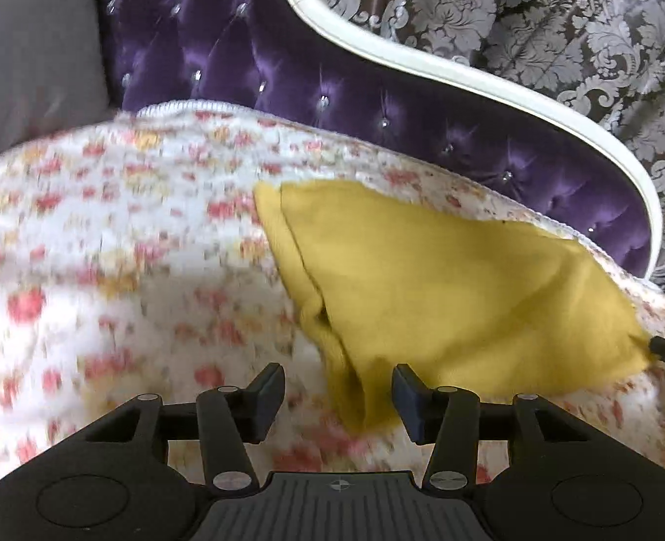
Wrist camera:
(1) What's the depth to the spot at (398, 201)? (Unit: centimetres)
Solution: Approximately 36.9 cm.
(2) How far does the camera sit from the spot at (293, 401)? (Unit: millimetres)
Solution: The depth is 161 mm.
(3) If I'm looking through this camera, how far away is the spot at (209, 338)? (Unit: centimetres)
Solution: About 17.9 cm.
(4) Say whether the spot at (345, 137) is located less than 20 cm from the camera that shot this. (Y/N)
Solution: N
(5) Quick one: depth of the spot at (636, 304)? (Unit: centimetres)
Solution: Around 44.9 cm.
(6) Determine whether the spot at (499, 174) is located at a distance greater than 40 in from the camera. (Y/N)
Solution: N
